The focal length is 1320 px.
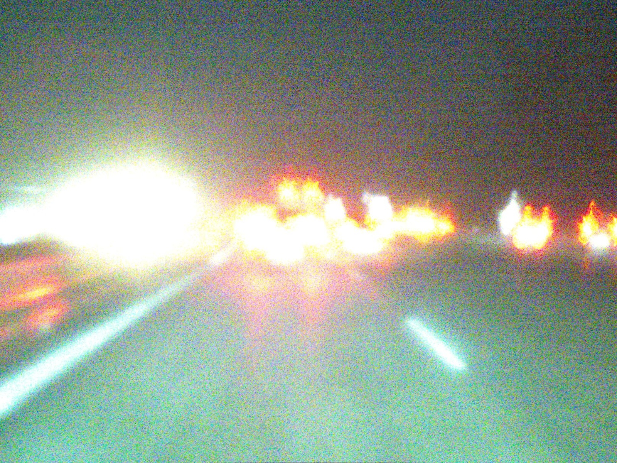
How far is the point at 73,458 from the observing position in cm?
820

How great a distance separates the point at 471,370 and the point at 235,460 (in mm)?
5423

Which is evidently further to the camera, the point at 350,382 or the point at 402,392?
the point at 350,382

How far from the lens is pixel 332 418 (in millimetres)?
9970

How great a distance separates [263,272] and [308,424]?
21907 millimetres

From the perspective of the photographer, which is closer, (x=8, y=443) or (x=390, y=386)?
(x=8, y=443)

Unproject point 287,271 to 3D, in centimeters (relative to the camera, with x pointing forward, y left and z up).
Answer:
(3120, 48, -93)

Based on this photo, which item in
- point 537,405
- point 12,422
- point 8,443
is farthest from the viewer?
point 537,405

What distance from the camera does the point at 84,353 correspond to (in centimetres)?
1453

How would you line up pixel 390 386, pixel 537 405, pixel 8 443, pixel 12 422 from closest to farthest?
pixel 8 443, pixel 12 422, pixel 537 405, pixel 390 386

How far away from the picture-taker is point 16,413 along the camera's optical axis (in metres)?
10.2

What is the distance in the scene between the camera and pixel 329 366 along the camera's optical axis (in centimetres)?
1296

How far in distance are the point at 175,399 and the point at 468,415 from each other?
2.50 metres

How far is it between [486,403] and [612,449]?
85.0 inches

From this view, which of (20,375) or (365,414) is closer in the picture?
(365,414)

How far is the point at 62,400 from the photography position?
10.8 metres

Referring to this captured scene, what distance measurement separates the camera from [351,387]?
465 inches

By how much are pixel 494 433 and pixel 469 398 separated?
5.98ft

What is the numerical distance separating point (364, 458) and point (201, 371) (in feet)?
15.0

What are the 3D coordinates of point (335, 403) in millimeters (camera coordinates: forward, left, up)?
(10488, -212, -1358)

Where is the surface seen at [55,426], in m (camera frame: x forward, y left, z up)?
(9.40, 1.80, -1.38)

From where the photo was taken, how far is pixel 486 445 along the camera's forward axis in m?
8.95

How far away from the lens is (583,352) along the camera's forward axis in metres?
14.9
